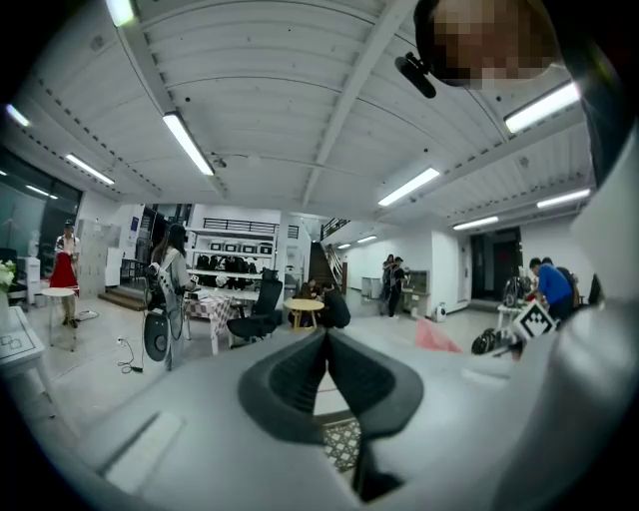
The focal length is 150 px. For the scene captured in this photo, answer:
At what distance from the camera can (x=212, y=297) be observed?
1580 millimetres

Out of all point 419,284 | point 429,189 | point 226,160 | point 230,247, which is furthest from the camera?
point 419,284

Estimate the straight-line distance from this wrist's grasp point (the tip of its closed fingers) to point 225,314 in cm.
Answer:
205.9

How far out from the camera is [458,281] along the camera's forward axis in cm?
386.2

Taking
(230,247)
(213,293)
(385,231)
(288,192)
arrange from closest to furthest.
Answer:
(213,293)
(230,247)
(288,192)
(385,231)

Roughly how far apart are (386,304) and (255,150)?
14.719 feet

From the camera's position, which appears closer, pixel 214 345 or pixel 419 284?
pixel 214 345

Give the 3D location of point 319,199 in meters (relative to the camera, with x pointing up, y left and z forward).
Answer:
(1.322, 0.104, 3.454)

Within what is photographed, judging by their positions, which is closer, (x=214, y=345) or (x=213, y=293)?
(x=214, y=345)

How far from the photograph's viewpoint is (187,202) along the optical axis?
2.865 metres

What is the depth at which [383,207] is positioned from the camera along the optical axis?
3.570 meters

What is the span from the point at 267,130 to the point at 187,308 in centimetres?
231.4

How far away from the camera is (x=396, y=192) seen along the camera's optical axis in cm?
208.9

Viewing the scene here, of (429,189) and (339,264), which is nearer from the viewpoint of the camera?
(429,189)

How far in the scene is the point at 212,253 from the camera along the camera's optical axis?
257.7 centimetres

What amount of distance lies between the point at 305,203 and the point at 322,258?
287.2cm

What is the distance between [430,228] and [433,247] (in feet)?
1.708

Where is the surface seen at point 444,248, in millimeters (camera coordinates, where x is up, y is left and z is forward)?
(190, -3499, 3663)

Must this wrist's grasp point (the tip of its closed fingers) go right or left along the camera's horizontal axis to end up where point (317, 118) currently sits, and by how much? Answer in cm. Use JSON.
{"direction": "left", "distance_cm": 8.1}

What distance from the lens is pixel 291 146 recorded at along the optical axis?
5.959 feet

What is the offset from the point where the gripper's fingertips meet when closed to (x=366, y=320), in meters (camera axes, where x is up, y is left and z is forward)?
(-1.546, -1.038, 3.271)

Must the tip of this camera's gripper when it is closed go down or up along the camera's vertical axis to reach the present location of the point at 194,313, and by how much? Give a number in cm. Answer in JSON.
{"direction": "down", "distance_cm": 59.3}

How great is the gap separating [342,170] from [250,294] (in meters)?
2.795

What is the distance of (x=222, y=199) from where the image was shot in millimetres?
2972

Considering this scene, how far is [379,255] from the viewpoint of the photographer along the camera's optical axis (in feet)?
16.984

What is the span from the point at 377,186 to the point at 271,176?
2.054 meters

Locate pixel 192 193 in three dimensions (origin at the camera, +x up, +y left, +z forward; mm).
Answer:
(1506, 3204, 2846)
